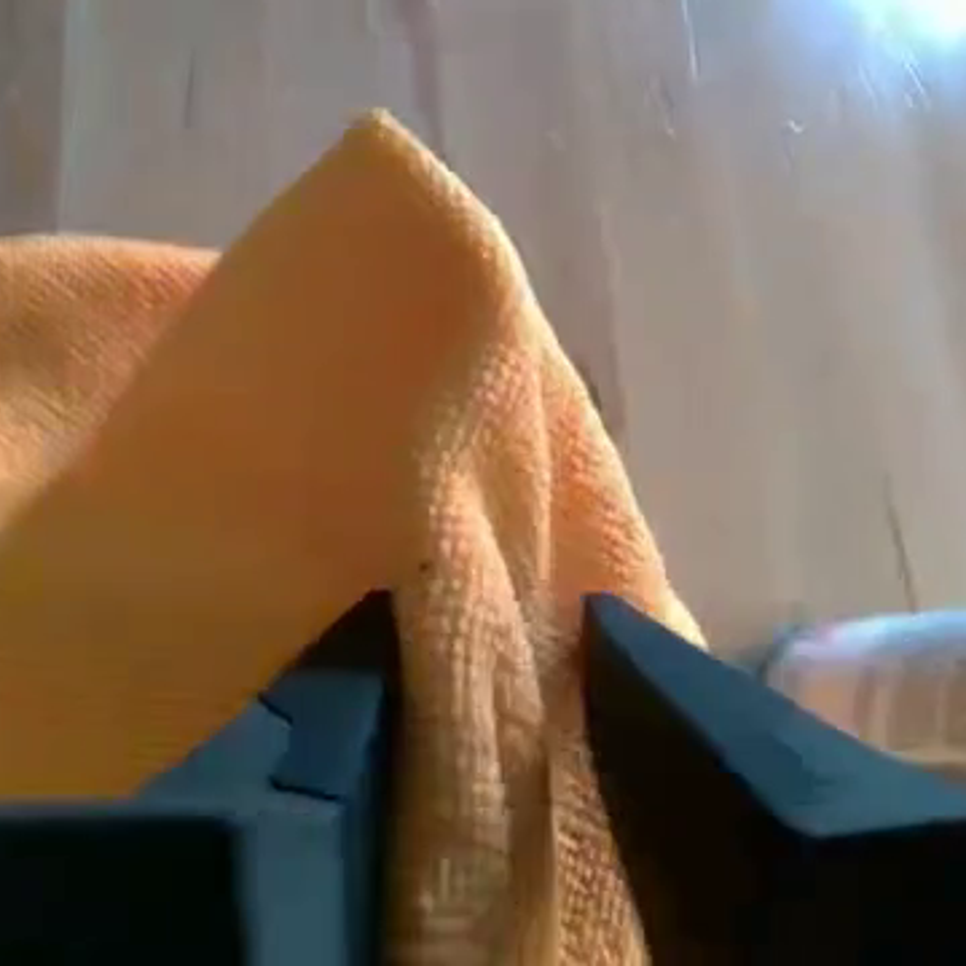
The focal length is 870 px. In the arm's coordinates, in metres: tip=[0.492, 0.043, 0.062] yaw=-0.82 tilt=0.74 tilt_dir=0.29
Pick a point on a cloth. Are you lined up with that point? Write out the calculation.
Cloth: pixel (146, 444)
Going straight down, the gripper lands at: (515, 631)
Error right in the picture ~ -0.045 m
Error up in the picture ~ 0.030 m
Picture right, in the arm's axes = (cos(yaw), sin(yaw)) = (cos(-0.82), sin(-0.82)) = (0.682, -0.731)
Picture up, in the arm's axes = (-sin(yaw), cos(yaw)) = (0.731, 0.682)
Move = error right * picture right + error up * picture up = -0.045 * (0.682, -0.731) + 0.030 * (0.731, 0.682) = (-0.009, 0.053) m
Target = tip + move = (0.492, 0.043) + (-0.009, 0.053) = (0.483, 0.096) m
Distance to move = sqrt((-0.009)**2 + 0.053**2) = 0.054 m
Lined up (within 0.02 m)? 0.054 >= 0.02, so no
